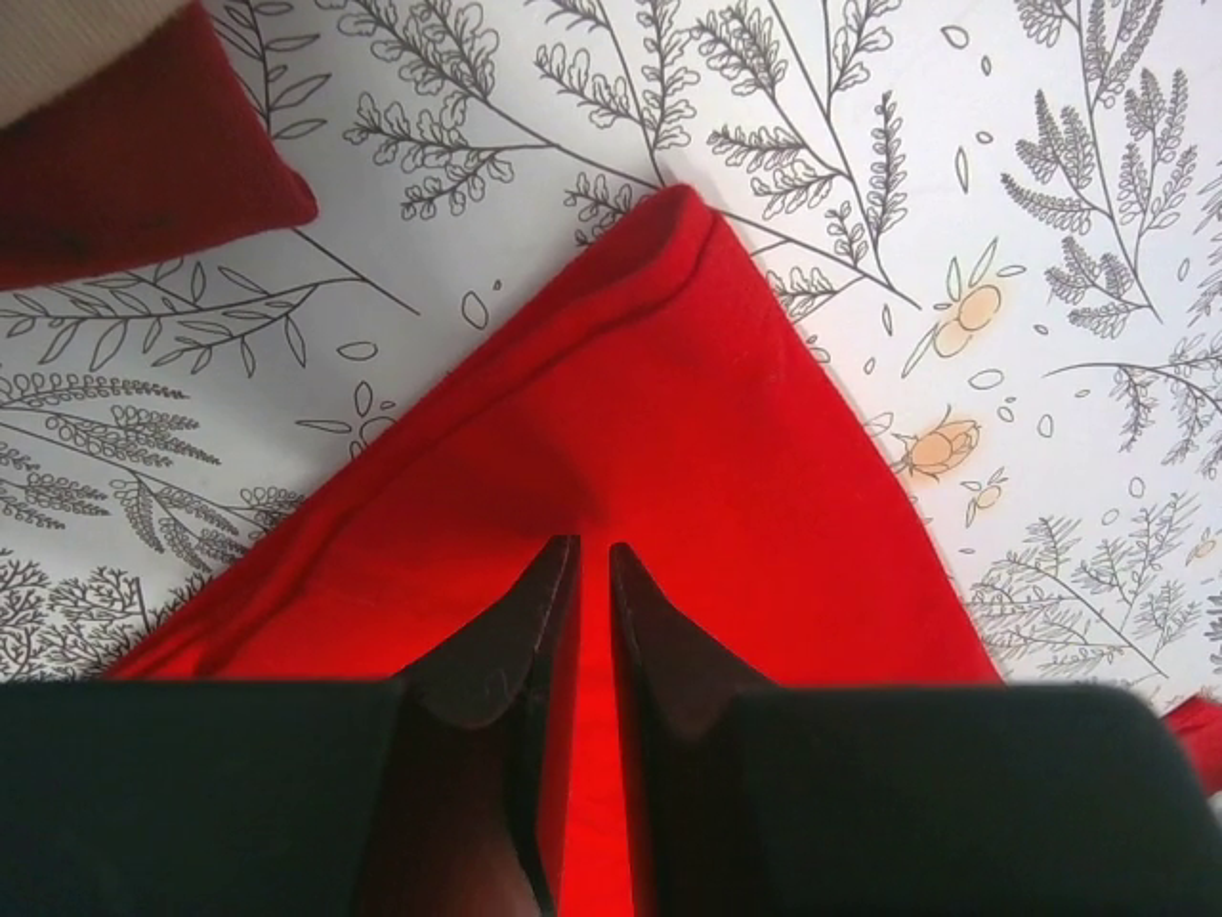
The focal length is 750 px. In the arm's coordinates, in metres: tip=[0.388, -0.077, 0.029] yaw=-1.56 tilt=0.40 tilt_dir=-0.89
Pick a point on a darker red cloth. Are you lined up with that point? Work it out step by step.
Darker red cloth: at (146, 167)
Where the gripper would land: (578, 533)
Error right in the picture ≈ -0.053 m
Error up in the picture ≈ 0.082 m
Picture right, in the arm's axes = (cos(yaw), sin(yaw)) = (cos(-1.56), sin(-1.56)) = (0.011, -1.000)
Picture up, in the arm's axes = (-sin(yaw), cos(yaw)) = (1.000, 0.011)
Move = error right × picture right + error up × picture up = -0.053 × (0.011, -1.000) + 0.082 × (1.000, 0.011) = (0.081, 0.054) m
Goal = tip + move = (0.388, -0.077) + (0.081, 0.054) = (0.469, -0.023) m
Distance to move = √(0.081² + 0.054²) = 0.097 m
Lined up (within 0.02 m)? 0.097 ≥ 0.02, so no
